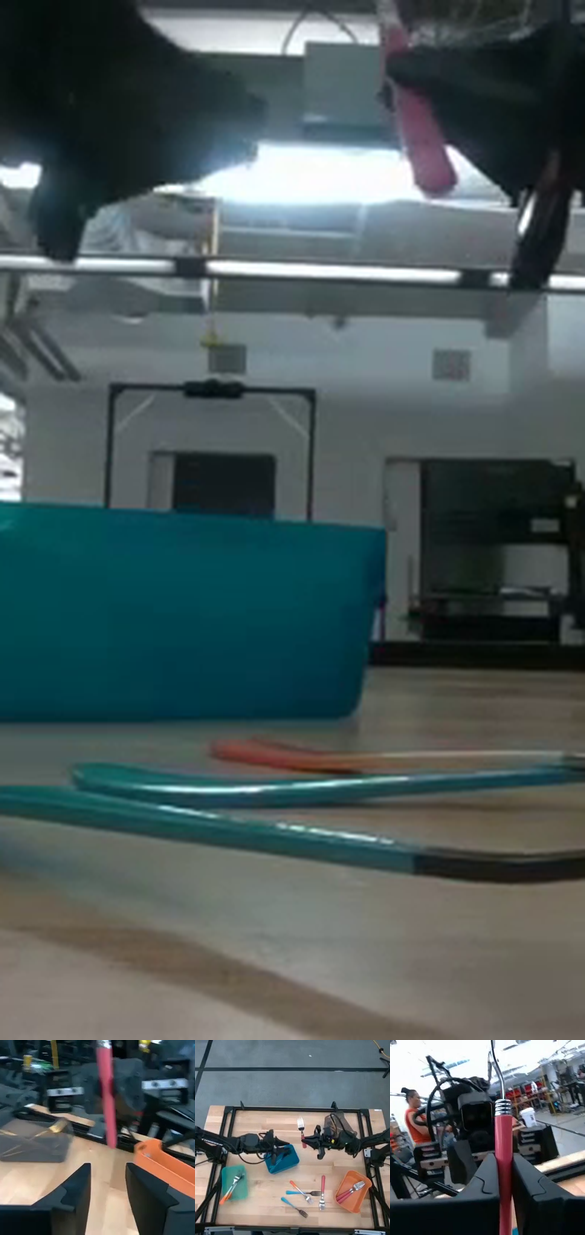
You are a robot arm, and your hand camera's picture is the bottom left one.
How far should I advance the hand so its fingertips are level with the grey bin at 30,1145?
Roughly 303 mm

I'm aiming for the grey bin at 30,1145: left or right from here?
Left

